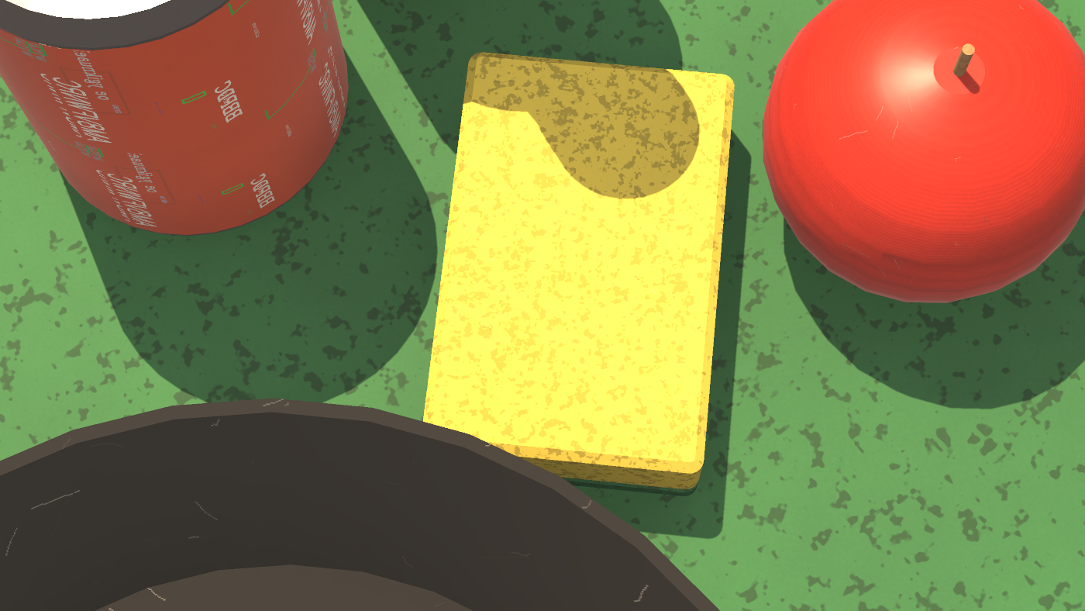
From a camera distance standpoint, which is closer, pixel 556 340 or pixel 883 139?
pixel 883 139

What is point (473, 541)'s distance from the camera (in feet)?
1.43

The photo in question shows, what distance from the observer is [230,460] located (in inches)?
16.96

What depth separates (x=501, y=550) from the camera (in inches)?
17.08

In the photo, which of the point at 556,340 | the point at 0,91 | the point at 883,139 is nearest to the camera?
the point at 883,139

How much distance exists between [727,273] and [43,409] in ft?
0.53

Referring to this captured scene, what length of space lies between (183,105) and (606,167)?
0.328 ft

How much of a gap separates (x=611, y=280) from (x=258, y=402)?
84 mm

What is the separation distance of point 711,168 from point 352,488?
10.8 centimetres

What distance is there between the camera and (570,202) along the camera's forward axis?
0.46 meters

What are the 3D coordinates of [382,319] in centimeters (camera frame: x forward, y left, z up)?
(47.5, 3.7, -0.3)

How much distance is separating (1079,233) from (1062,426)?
0.05 m

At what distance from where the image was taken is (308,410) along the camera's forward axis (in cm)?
42.2

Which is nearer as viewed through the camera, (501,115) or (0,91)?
(501,115)

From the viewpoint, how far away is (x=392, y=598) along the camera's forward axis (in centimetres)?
45.1

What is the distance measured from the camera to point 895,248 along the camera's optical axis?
0.43 metres

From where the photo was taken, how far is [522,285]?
17.76 inches

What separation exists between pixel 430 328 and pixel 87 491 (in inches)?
3.54

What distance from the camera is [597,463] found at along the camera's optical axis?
1.444 ft

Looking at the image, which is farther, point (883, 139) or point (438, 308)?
point (438, 308)

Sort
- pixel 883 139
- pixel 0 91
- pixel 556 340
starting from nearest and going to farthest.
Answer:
pixel 883 139 → pixel 556 340 → pixel 0 91

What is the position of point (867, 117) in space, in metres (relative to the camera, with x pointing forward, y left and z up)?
(0.421, -0.067, 0.039)

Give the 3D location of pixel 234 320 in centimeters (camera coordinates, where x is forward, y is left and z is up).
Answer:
(47.6, 7.2, -0.4)
